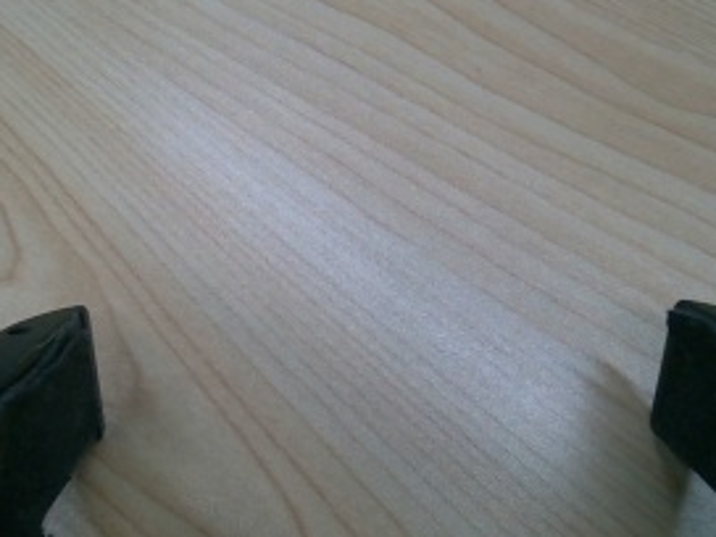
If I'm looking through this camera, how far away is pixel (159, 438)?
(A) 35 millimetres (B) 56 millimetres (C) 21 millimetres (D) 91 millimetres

D

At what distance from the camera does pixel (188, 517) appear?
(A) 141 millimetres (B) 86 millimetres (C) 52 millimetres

B

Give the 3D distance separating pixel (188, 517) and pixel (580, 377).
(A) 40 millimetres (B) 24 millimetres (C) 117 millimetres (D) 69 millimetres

D

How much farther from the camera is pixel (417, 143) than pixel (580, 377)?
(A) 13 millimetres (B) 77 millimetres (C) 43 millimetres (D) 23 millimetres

D

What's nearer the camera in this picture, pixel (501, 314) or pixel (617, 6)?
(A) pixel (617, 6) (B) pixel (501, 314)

B

